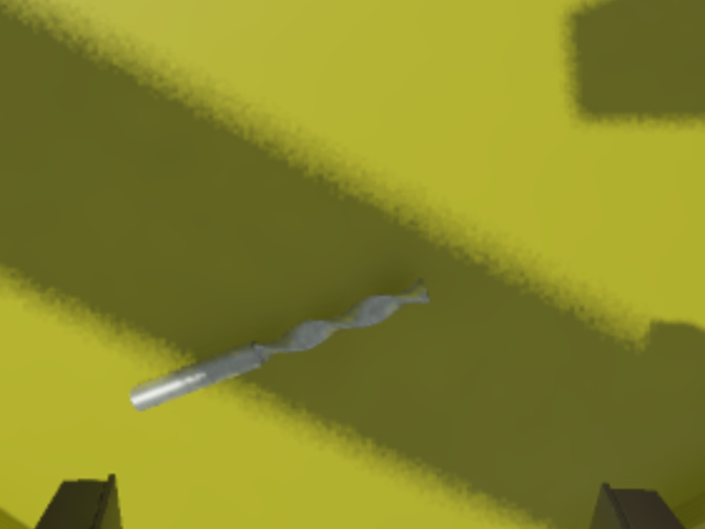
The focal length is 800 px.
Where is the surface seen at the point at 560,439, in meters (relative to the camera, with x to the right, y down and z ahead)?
(0.059, 0.050, 0.237)

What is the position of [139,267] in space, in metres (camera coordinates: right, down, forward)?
(-0.055, 0.001, 0.203)

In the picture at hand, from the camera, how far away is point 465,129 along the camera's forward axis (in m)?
0.19

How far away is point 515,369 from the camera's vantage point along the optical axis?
22.4 centimetres

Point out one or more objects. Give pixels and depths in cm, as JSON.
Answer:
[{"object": "tray", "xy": [257, 136], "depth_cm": 18.7}]

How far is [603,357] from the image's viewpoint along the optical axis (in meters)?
0.22

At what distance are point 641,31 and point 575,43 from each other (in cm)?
1.4

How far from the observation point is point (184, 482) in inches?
9.40

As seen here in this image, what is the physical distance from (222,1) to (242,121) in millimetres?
28

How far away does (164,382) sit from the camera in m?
0.21

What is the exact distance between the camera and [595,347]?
22.1 cm

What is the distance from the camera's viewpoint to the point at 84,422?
0.23 m

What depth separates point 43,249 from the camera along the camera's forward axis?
0.652 ft
